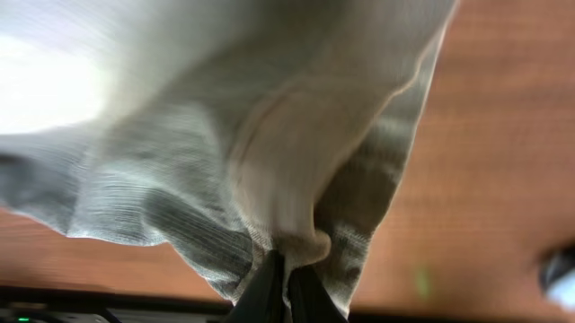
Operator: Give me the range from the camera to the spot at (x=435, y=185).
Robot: Approximately 209 millimeters
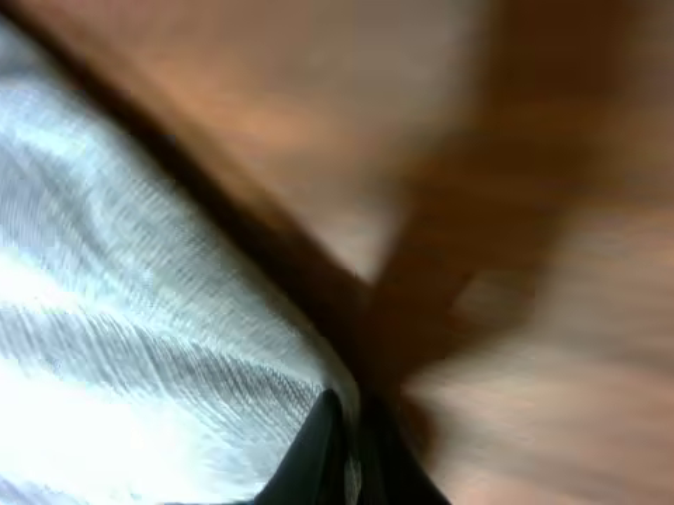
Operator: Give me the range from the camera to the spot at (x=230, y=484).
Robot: Approximately 125 millimeters
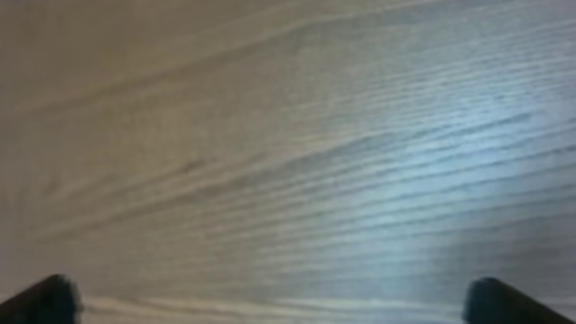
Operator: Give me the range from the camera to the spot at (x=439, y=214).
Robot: Approximately 316 millimeters
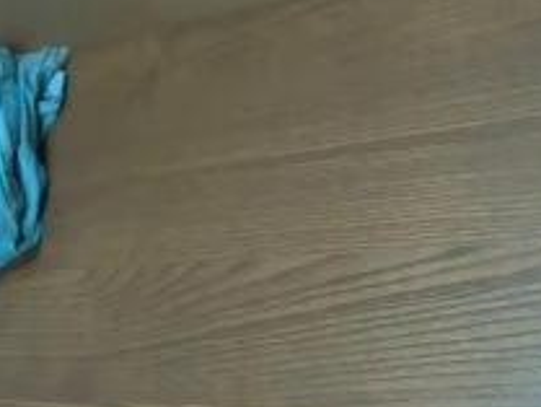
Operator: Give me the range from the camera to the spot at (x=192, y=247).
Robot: Approximately 727 millimeters
